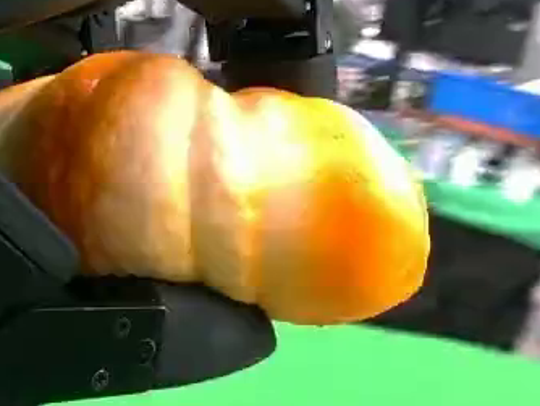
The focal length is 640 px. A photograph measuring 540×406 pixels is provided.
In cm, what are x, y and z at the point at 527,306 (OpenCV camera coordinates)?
(39.1, 15.6, 100.9)

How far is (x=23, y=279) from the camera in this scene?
0.264 feet

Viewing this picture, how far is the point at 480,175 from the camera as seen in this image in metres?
1.04

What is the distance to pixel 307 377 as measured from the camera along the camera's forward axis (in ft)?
1.39

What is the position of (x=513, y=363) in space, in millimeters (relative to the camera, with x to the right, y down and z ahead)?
(198, 130, 544)

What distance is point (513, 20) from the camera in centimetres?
230.7

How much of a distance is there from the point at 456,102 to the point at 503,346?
0.40m

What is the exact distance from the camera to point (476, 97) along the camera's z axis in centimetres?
106.7

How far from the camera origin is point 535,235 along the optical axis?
978 millimetres

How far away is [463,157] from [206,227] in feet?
3.16

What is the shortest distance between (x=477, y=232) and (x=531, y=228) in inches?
3.03

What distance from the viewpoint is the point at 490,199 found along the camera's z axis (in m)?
0.98

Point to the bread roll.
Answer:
(214, 190)

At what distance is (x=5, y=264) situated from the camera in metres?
0.08
